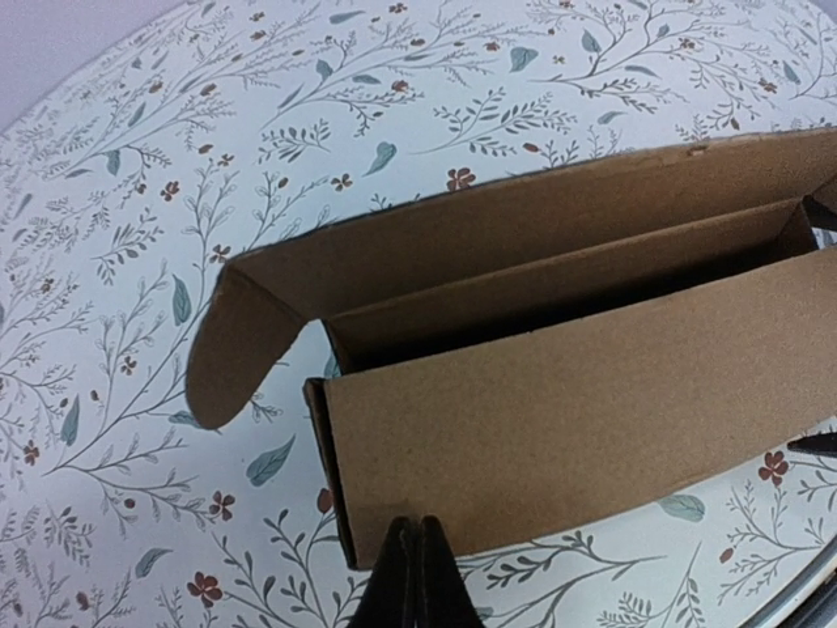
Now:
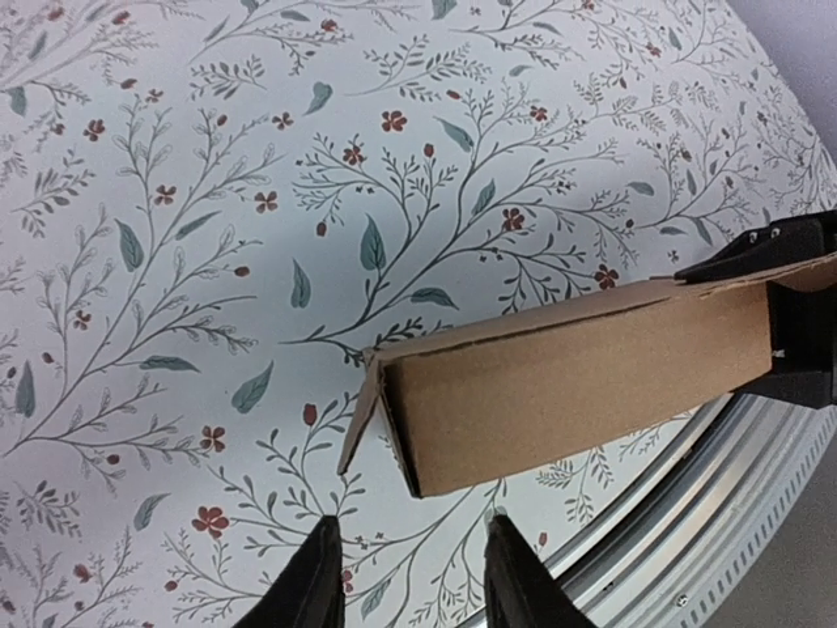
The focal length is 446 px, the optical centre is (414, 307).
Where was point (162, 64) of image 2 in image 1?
[237, 131]
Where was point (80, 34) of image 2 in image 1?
[172, 104]
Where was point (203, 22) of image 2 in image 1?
[279, 91]
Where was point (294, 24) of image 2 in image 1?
[365, 87]
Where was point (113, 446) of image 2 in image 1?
[131, 491]
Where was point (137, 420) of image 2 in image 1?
[157, 471]
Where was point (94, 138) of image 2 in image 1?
[169, 197]
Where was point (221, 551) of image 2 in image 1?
[209, 622]
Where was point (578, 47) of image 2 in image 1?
[679, 89]
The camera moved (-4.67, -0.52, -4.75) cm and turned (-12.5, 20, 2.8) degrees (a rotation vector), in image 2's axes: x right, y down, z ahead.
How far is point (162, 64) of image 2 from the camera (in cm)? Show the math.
Same point in image 1: (237, 131)
Lens distortion: too large to triangulate
Depth by eye ~ 23.8 cm
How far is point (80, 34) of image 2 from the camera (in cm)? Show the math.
Same point in image 1: (172, 104)
Lens distortion: too large to triangulate
Depth by eye ~ 22.9 cm
